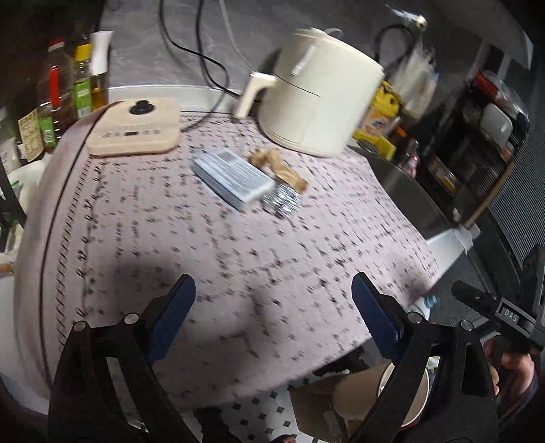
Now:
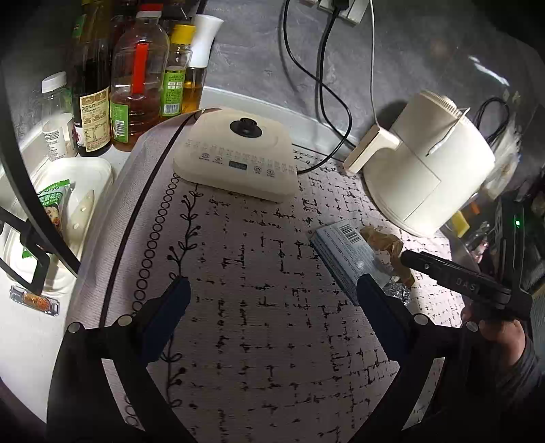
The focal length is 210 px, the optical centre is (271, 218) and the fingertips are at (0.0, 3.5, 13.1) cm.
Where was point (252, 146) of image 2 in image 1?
[145, 118]
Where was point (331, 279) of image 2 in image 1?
[214, 195]
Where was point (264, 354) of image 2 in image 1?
[152, 258]
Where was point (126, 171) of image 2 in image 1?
[54, 161]
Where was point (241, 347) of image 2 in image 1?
[134, 254]
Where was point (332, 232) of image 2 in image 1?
[208, 159]
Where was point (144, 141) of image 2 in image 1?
[65, 138]
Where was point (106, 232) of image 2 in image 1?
[44, 205]
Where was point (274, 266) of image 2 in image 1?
[161, 194]
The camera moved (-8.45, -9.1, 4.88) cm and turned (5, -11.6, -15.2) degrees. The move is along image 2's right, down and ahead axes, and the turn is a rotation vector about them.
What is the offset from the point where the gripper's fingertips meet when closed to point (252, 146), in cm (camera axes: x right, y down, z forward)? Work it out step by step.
Match in image 1: (145, 118)
Lens distortion: too large to triangulate
Estimated depth ≈ 30.7 cm
Right of the camera ≈ -2.9 cm
Down from the camera ≈ -11.1 cm
Offset = (right, down, depth) - fingertips = (-2.9, -11.1, 30.7) - (0.0, 3.5, 13.1) = (-2.9, -14.6, 17.6) cm
Is that point where the fingertips would close? no
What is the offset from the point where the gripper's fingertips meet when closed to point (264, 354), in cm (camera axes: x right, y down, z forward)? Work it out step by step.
Match in image 1: (152, 258)
Lens distortion: too large to triangulate
Estimated depth ≈ 15.7 cm
Right of the camera ≈ -0.7 cm
Down from the camera ≈ 11.9 cm
Offset = (right, down, depth) - fingertips = (-0.7, 11.9, 15.7) - (0.0, 3.5, 13.1) = (-0.7, 8.4, 2.6) cm
Is that point where the fingertips would close? no
